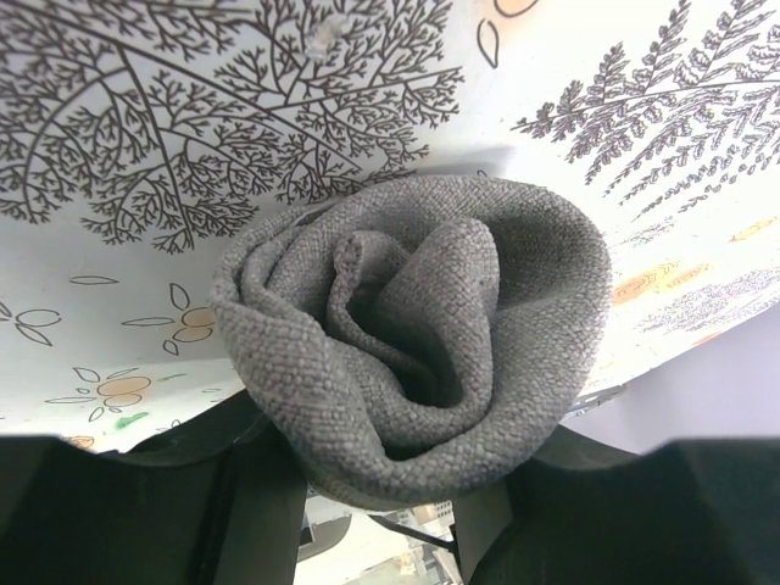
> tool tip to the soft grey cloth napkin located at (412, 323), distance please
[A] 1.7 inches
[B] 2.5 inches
B
